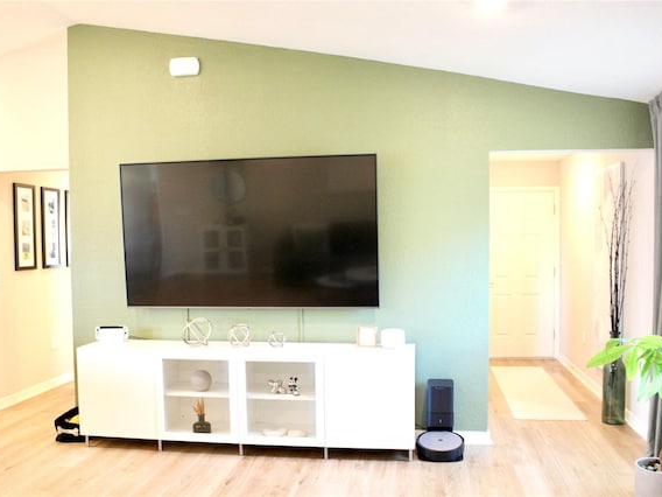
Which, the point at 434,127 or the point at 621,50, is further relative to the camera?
the point at 434,127

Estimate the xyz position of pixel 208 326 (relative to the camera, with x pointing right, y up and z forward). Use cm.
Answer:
(-87, -55, 376)

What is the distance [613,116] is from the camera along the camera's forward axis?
11.1ft

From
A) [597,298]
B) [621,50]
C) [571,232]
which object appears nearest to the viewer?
[621,50]

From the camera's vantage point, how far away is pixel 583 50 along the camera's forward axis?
2.70 meters

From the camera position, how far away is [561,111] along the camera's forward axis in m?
3.41

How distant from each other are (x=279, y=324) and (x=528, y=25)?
2.37 metres

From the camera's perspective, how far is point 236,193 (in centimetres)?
352

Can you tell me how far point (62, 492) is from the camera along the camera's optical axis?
2.93 metres

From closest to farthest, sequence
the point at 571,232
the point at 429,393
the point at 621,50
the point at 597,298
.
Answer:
the point at 621,50 → the point at 429,393 → the point at 597,298 → the point at 571,232

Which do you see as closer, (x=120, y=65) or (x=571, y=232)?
(x=120, y=65)

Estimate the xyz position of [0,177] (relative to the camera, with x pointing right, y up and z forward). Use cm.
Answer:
(-274, 59, 442)

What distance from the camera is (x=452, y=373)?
3538 mm

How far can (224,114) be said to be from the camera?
371cm

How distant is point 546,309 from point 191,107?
4.40m

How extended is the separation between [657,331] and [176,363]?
10.1 feet

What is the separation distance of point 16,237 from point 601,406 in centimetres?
504

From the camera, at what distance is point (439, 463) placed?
3.19 meters

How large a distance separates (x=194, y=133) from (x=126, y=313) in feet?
4.56

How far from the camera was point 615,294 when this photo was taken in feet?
12.7

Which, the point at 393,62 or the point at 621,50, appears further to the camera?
the point at 393,62

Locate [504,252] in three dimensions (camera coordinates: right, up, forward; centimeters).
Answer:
(197, -5, 596)

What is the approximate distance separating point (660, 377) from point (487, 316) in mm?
1223
